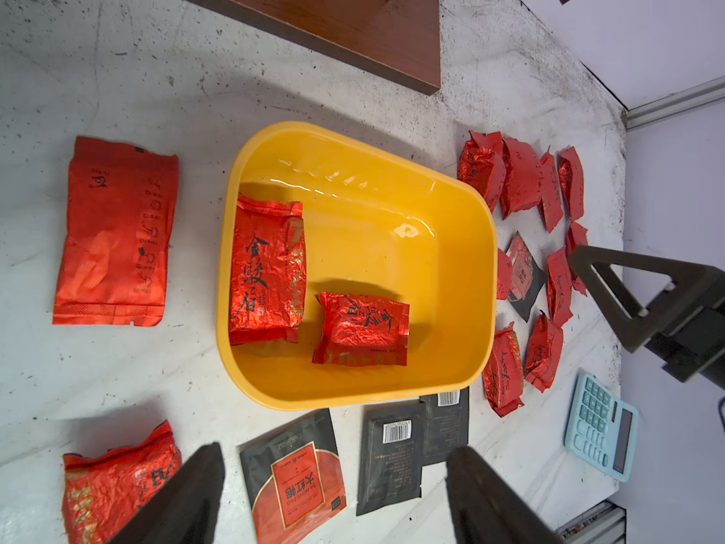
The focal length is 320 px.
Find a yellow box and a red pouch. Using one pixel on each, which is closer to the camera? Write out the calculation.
Yellow box: at (400, 225), depth ≈ 31.9 cm
Red pouch: at (123, 181), depth ≈ 18.8 cm
Compare the depths: 18.8 < 31.9
Closer: red pouch
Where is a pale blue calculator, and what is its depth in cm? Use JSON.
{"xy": [600, 437], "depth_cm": 52.2}
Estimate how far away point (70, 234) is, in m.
0.177
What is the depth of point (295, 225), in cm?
23.9
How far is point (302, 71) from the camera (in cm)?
26.9
